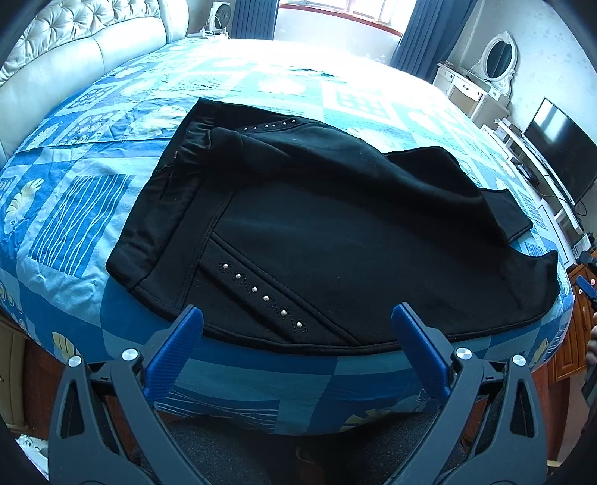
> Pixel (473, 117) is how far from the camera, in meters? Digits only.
1.55
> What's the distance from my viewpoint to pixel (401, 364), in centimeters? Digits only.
18
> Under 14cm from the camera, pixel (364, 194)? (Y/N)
N
